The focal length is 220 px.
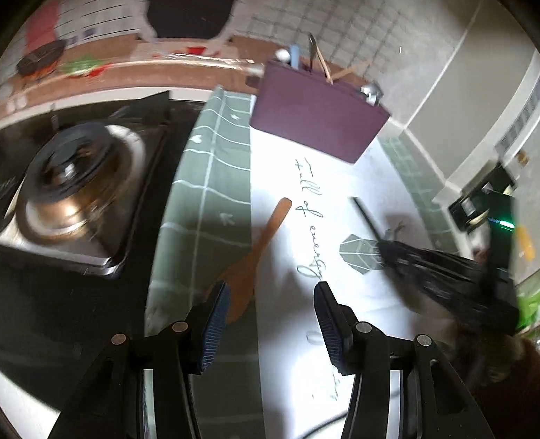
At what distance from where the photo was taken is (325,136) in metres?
0.288

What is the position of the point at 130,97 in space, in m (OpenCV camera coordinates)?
(-0.242, -0.217, 0.271)

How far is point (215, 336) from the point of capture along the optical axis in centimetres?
8.2

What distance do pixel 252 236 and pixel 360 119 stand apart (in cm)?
21.9

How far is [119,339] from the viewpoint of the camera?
5.9 cm

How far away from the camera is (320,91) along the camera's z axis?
0.234 metres

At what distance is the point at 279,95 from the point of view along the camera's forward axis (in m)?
0.247

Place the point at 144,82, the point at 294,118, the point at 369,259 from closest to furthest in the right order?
the point at 369,259, the point at 294,118, the point at 144,82

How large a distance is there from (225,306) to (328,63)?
0.432 m

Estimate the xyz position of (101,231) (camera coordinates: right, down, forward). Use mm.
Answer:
(-140, 8, 137)

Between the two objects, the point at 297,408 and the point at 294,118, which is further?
the point at 294,118

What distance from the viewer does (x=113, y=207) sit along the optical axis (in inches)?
6.05

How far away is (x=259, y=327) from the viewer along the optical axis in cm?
14.4

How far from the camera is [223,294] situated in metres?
0.102

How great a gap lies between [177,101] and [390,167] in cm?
40.5

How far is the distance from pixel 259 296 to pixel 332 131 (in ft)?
0.794

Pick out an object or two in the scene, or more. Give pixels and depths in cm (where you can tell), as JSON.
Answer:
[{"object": "green-and-white checked mat", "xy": [214, 189], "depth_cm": 19.6}, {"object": "wooden spoon", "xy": [256, 252], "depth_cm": 18.2}, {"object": "black stove", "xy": [61, 290]}, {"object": "gas burner", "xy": [71, 192]}]

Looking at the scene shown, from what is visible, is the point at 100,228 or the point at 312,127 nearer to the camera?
the point at 100,228
